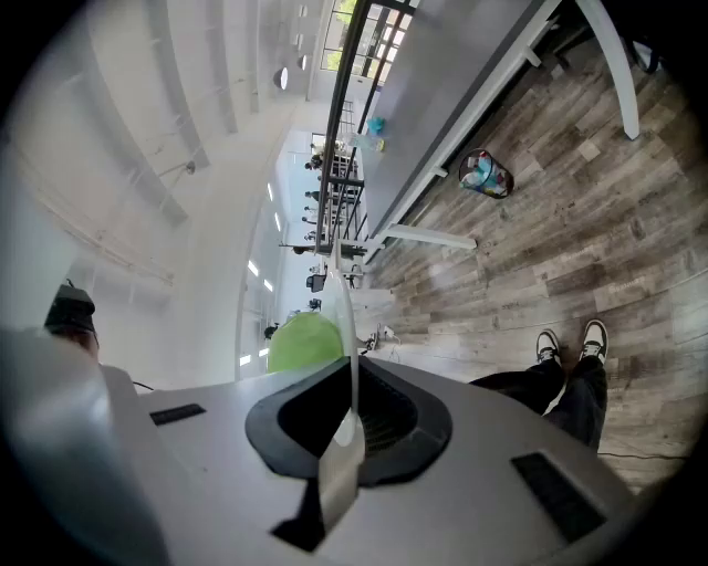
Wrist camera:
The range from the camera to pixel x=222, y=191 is 251.4 centimeters.
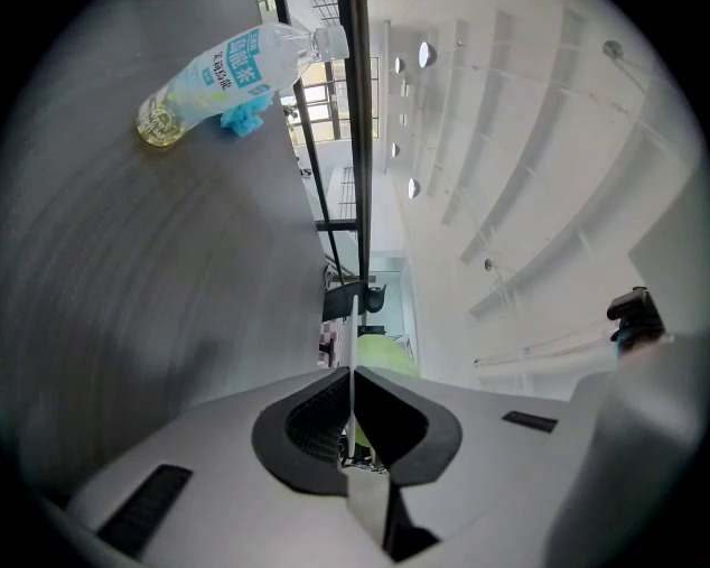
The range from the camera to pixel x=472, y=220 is 316.7 centimeters.
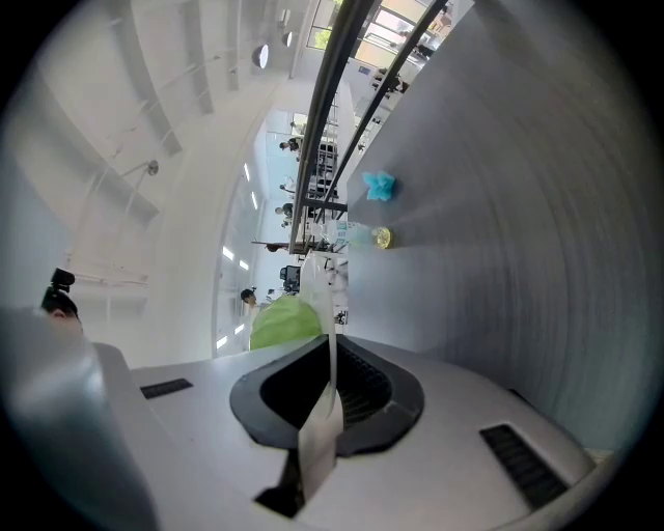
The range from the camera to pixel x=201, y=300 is 209.7 centimeters.
